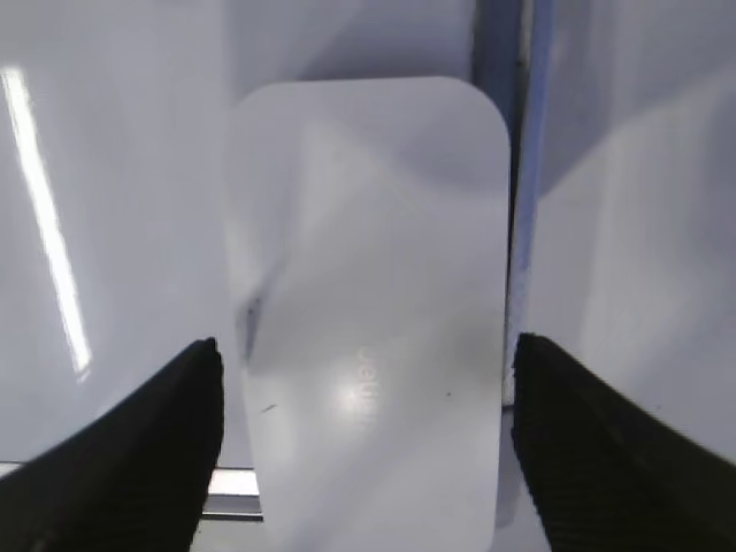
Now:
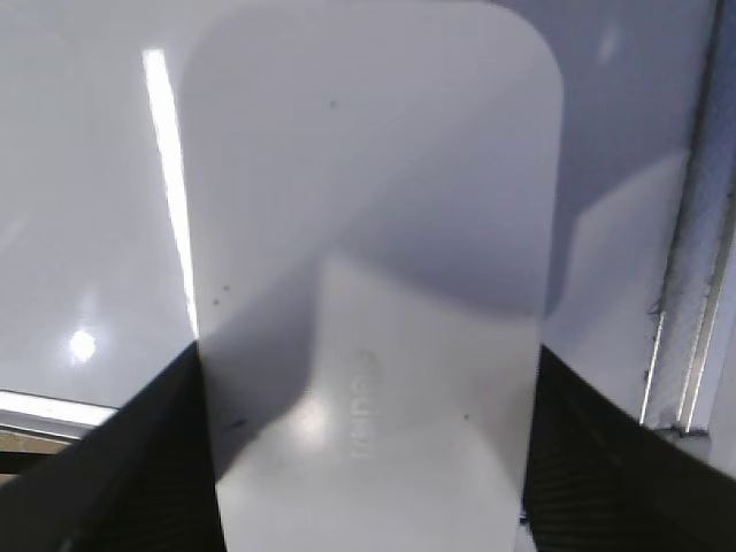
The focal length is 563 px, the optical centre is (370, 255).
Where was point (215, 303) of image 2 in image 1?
moved
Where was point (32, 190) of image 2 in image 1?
out of view
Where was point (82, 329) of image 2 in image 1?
out of view
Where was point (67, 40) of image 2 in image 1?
out of view
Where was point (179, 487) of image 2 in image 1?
on the gripper
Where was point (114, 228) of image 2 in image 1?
out of view
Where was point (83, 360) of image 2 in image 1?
out of view
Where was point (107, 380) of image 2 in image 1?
out of view
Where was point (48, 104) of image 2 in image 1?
out of view
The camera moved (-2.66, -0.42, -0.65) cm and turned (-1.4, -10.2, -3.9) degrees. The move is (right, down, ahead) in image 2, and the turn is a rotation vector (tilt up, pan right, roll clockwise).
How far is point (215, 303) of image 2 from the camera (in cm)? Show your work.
Same point in image 1: it moved, so can't triangulate
Estimated depth ≈ 9.6 cm
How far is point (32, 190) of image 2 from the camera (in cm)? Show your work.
Same point in image 1: out of view, so can't triangulate
Estimated depth ≈ 19.4 cm
